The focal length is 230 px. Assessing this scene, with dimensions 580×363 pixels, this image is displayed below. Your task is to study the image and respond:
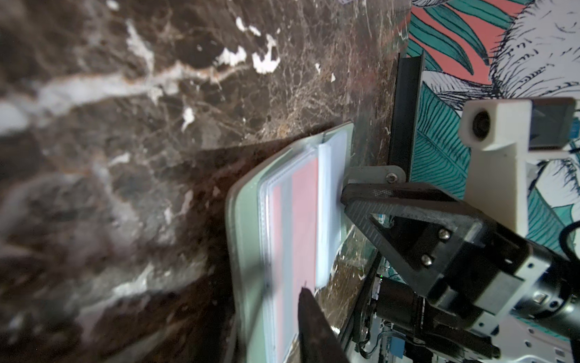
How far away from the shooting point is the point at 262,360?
4.09 inches

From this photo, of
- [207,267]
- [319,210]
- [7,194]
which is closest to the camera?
[7,194]

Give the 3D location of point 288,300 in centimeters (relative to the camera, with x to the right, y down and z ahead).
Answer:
(-0.2, 5.6, 12.2)

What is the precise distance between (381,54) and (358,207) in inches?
8.95

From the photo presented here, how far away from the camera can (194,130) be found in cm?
7.2

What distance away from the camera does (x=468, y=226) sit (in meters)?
0.163

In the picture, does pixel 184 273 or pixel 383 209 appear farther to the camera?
pixel 383 209

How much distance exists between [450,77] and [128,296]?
0.721 m

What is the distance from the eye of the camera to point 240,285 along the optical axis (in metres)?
0.083

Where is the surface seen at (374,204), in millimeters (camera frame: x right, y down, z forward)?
(60, 15, 177)

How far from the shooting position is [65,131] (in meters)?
0.044

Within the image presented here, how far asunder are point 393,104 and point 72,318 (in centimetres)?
50.3

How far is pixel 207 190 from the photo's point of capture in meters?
0.080

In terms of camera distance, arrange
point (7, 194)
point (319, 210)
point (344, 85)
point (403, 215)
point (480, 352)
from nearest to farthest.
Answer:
point (7, 194) < point (319, 210) < point (403, 215) < point (344, 85) < point (480, 352)

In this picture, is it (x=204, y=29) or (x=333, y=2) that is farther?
(x=333, y=2)

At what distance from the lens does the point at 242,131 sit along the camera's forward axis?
0.092m

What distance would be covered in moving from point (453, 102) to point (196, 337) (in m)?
0.696

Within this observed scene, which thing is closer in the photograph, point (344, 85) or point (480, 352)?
point (344, 85)

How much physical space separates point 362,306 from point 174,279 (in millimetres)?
343

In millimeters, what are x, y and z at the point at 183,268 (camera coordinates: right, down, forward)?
(-36, 27, 76)

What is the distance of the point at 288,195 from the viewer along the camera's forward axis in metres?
0.106

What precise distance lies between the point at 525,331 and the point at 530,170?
28.9 centimetres

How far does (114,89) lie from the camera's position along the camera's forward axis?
0.050 metres
